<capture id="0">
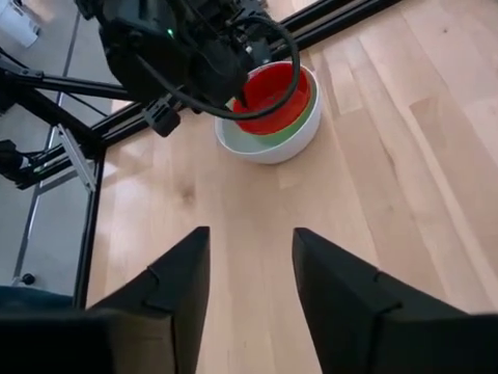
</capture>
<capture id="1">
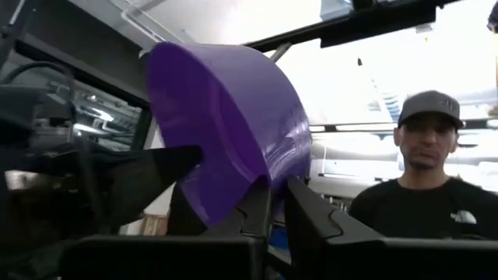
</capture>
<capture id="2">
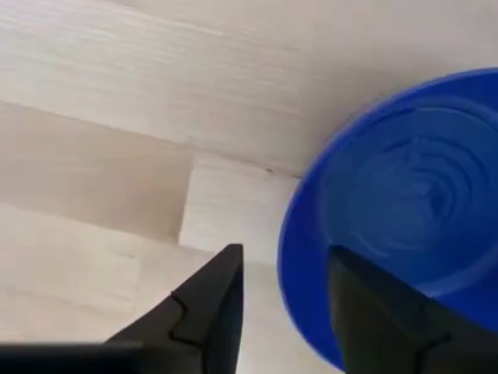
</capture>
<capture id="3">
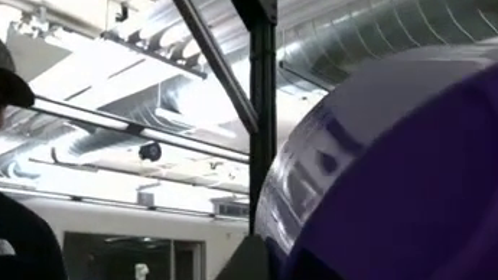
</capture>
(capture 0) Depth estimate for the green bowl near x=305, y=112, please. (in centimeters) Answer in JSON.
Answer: {"value_cm": 46.0}
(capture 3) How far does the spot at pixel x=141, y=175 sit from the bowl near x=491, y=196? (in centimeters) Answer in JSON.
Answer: {"value_cm": 496.1}
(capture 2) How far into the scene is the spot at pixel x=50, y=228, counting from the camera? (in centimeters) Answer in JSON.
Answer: {"value_cm": 17.9}
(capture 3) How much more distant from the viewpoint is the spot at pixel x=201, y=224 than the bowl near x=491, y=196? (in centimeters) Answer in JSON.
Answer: {"value_cm": 488.9}
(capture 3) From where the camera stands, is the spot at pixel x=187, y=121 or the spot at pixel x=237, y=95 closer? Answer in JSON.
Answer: {"value": "spot at pixel x=237, y=95"}
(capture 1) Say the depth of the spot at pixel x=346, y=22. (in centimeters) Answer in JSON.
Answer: {"value_cm": 64.9}
